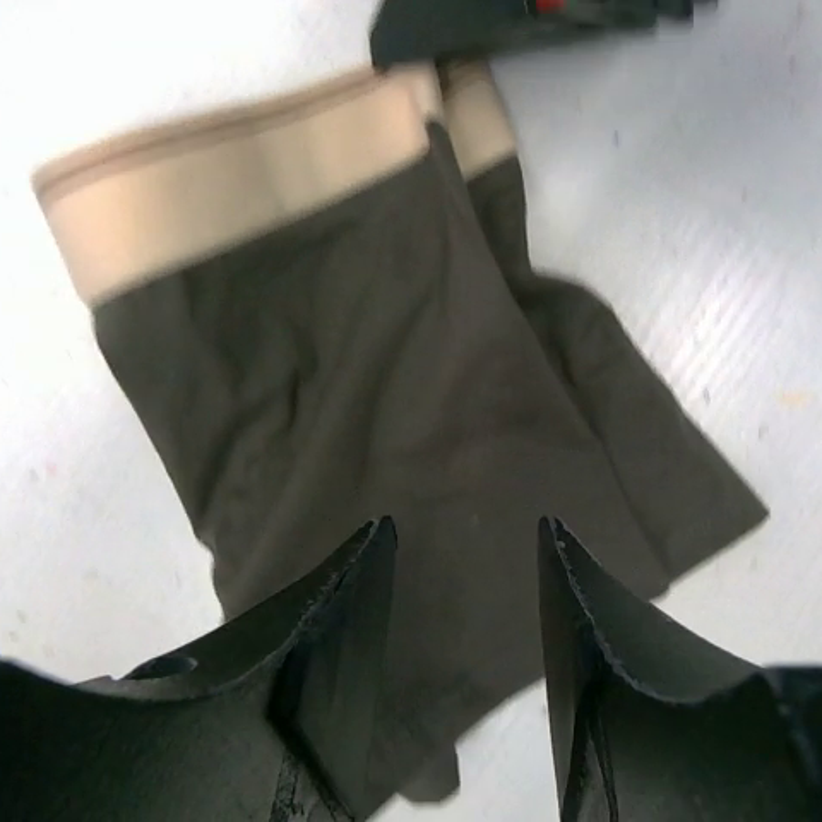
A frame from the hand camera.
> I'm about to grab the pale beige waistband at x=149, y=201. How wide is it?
Just about 1.7 inches.
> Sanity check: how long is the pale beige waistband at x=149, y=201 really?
Maybe 5.4 inches.
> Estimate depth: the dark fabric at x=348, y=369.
The camera is 8.9 inches from the dark fabric at x=348, y=369.
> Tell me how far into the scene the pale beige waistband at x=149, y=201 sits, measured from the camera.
Depth: 8.5 inches.
